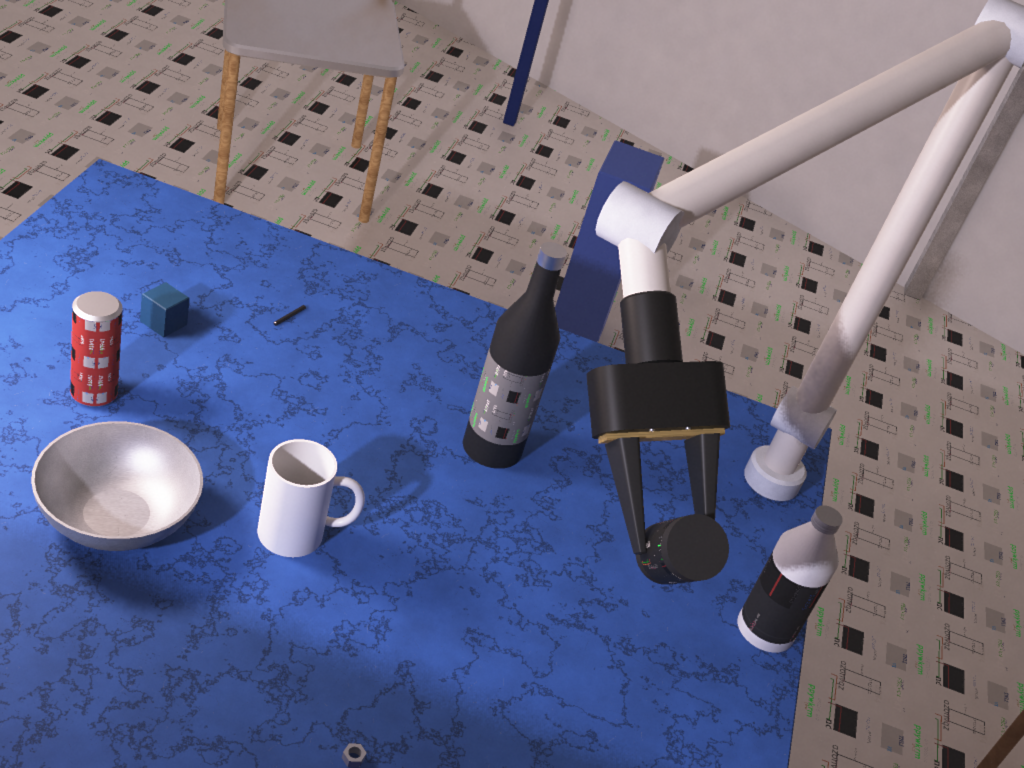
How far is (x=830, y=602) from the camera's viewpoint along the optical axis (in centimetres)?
276.0

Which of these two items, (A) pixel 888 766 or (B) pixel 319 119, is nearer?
(A) pixel 888 766

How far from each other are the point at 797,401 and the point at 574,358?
1.095 ft

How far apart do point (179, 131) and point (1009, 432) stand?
238.7cm

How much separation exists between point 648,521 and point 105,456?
63.6 cm

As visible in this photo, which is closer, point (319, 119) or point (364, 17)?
point (364, 17)

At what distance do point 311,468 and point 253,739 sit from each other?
0.31m

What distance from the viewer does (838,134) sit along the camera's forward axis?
49.13 inches

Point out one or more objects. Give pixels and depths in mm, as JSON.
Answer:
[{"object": "mug", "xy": [301, 506], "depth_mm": 1342}]

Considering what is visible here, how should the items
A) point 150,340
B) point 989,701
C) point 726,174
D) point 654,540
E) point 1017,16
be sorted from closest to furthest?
point 654,540 < point 726,174 < point 1017,16 < point 150,340 < point 989,701

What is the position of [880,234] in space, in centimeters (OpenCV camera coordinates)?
(42.1, -17.1, 147.2)

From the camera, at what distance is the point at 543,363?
1.48m

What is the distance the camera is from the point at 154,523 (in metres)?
1.38

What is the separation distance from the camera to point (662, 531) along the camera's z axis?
1098 mm

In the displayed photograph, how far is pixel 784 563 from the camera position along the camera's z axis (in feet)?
4.53

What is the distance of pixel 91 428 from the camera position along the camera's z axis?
1.39m

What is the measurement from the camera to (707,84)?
155.93 inches

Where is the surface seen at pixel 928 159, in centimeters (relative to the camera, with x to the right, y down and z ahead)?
(45.6, -24.6, 141.1)
